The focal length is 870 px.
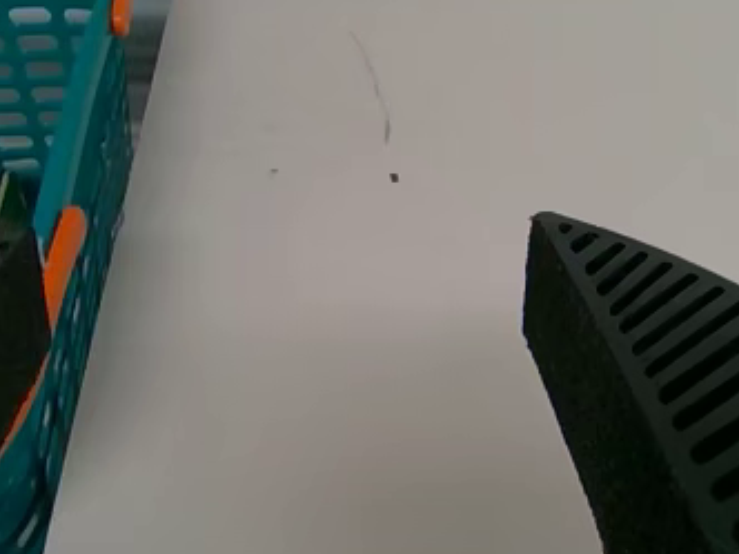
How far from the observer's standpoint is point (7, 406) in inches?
4.65

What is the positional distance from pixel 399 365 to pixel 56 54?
0.31m

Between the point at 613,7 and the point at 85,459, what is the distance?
37.9cm

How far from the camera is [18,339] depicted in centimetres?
12.1

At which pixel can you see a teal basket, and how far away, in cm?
[90,143], 34.6 cm

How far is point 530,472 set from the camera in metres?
0.32

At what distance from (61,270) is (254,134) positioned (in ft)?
0.54

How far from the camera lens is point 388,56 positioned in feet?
1.54

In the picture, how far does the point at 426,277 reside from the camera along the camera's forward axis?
373mm

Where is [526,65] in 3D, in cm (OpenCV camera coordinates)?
(8.4, -11.4, 46.7)

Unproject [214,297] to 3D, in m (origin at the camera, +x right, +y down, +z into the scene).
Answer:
(-0.065, 0.008, 0.365)

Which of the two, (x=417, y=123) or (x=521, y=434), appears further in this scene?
(x=417, y=123)

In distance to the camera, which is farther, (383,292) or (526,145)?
(526,145)

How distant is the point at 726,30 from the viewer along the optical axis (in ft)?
1.61

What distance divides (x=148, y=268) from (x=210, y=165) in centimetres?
6.8

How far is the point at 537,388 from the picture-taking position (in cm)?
33.9

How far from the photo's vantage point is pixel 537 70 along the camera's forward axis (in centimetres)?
46.4
